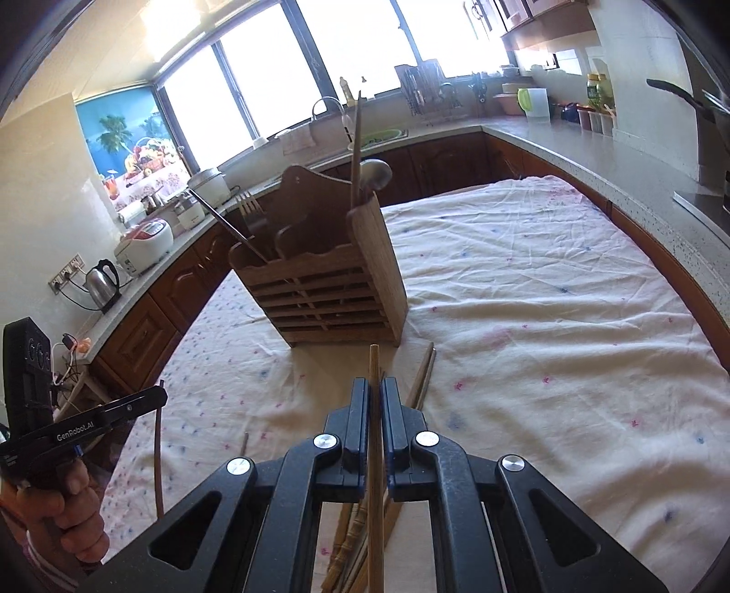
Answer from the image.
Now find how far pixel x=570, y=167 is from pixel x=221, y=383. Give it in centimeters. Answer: Roughly 69.8 centimeters.
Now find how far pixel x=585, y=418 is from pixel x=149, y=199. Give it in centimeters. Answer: Roughly 219.4 centimeters.
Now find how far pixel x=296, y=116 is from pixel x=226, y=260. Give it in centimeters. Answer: Roughly 118.7 centimeters.
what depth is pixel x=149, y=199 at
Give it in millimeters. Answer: Roughly 1336 millimeters.
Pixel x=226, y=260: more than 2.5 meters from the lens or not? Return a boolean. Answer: False
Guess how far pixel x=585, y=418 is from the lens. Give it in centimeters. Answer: Roughly 15.2 centimeters.
